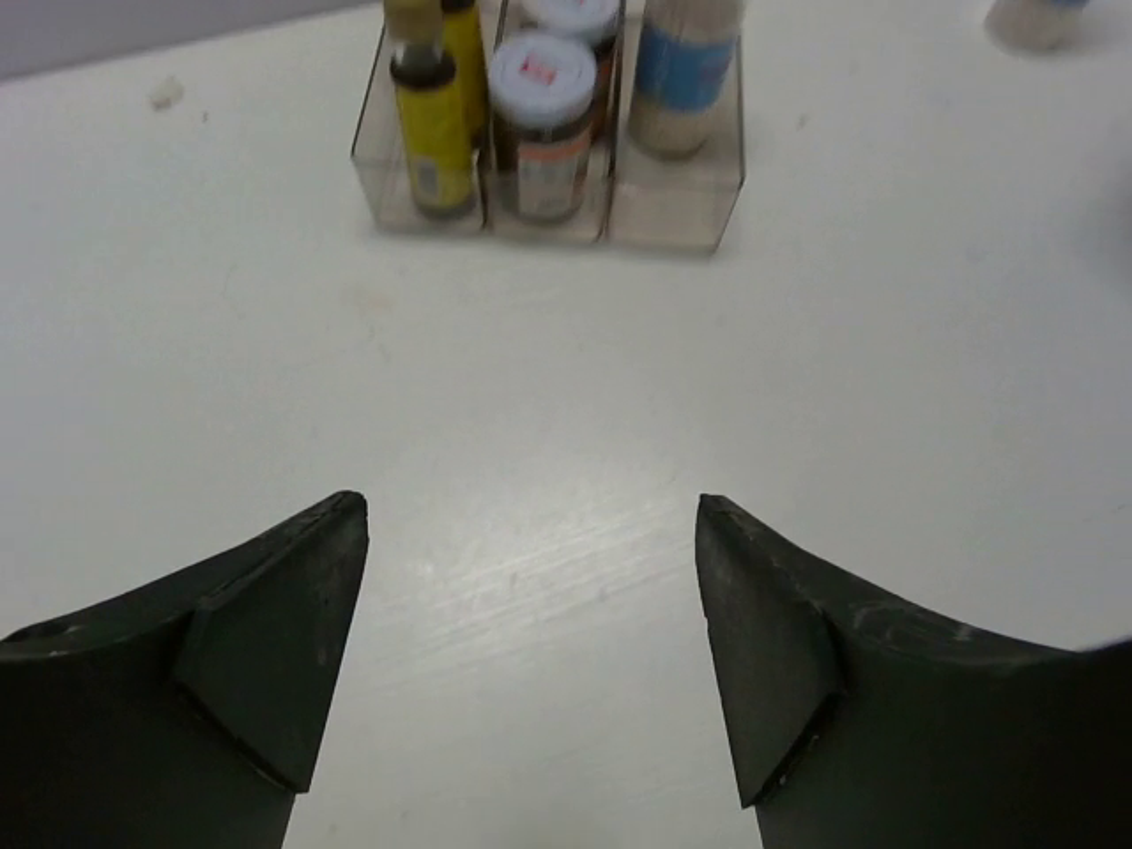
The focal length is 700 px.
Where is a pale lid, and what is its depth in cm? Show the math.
Position in the image: (543, 75)
Edges: (489, 80), (595, 80)
Size in the image = 595 - 489 = 106 px
Real size ≈ 6.0 cm
Distance from the camera = focal length × real size / size in the image = 700 × 6.0 / 106 = 39.6 cm
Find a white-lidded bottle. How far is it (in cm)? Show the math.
Position in the image: (690, 36)
Edges: (637, 67), (725, 81)
Size in the image = √((725 - 637)² + (81 - 67)²) = 89 px
Real size ≈ 5.6 cm
Distance from the camera = focal length × real size / size in the image = 700 × 5.6 / 89 = 44.0 cm
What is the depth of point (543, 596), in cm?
37.3
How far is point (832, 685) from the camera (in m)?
0.07
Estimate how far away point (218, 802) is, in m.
0.09
